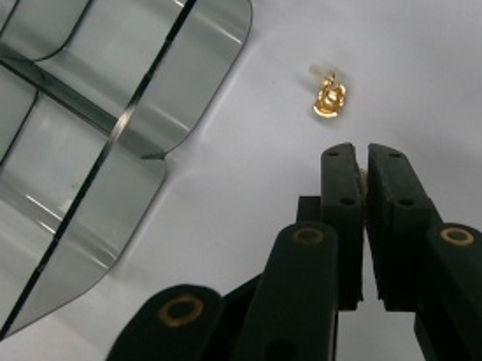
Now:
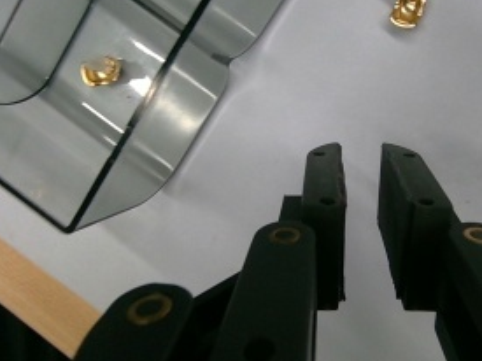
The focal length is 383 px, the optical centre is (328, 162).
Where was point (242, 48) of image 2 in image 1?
[178, 139]
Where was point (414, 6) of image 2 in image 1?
[335, 96]
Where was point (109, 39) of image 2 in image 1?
[51, 133]
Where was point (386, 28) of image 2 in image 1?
[312, 116]
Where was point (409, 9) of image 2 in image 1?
[331, 99]
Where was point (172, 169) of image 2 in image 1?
[117, 253]
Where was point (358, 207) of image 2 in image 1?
hidden
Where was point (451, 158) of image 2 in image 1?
hidden
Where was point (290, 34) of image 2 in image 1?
[223, 123]
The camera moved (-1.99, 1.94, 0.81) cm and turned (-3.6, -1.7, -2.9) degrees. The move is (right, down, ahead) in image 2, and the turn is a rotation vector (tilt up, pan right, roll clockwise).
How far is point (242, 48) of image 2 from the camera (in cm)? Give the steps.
Same point in image 1: (178, 139)
Lens distortion: small
With the camera's turn undone = (178, 139) rotated by (3.6, 1.7, 2.9) degrees = (192, 108)
Disparity in y = 108 - 48 = 60 px
Pixels from centre = 108 - 162 = -54 px
Depth = (focal length * move down - pixels from centre * move ahead) / disparity = (383 * 1.94 - (-54) * 0.81) / 60 = (743.02 - (-43.74)) / 60 = 786.76 / 60 = 13.1 cm
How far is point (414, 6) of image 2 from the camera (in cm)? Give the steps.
Same point in image 1: (335, 96)
Lens distortion: small
With the camera's turn undone = (335, 96) rotated by (3.6, 1.7, 2.9) degrees = (351, 72)
Disparity in y = 72 - 6 = 66 px
Pixels from centre = 72 - 162 = -90 px
Depth = (focal length * move down - pixels from centre * move ahead) / disparity = (383 * 1.94 - (-90) * 0.81) / 66 = (743.02 - (-72.9)) / 66 = 815.92 / 66 = 12.4 cm
